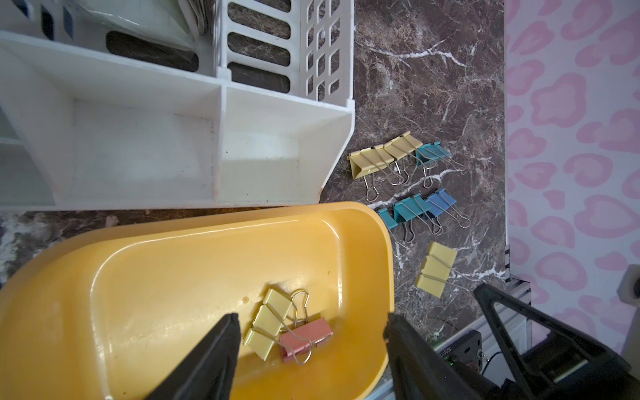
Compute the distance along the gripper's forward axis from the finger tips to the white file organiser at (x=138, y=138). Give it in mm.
87mm.

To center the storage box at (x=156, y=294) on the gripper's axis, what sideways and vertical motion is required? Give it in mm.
Left by 121mm, down by 51mm.

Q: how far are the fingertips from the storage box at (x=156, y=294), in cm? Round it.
14cm.

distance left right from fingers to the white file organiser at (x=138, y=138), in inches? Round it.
Left by 5in.

